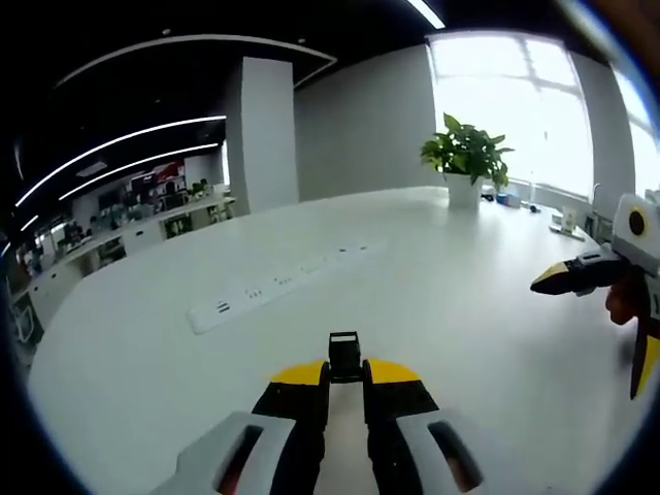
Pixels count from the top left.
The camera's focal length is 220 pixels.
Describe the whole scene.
A gripper with yellow-tipped fingers holds a small black object over a large white table, with another gripper at the right. A white power strip lies on the table, and a leafy plant in a white pot stands near bright windows. An office area with desks and ceiling strip lights is in the background on the left.
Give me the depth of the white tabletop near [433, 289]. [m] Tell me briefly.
In this image, the depth of the white tabletop near [433, 289] is roughly 0.234 m.
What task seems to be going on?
The gripper seems to be holding a small black object above a white table.
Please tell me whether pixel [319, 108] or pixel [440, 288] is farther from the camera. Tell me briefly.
Comparing how far pixel [319, 108] and pixel [440, 288] are from the camera, the farther is pixel [319, 108].
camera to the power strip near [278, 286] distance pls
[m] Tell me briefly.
The power strip near [278, 286] appears at a camera distance of 0.260 m.
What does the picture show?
It shows a wide-angle view of a gripper holding a small black object over a white table in an office, with a potted plant and another gripper nearby.
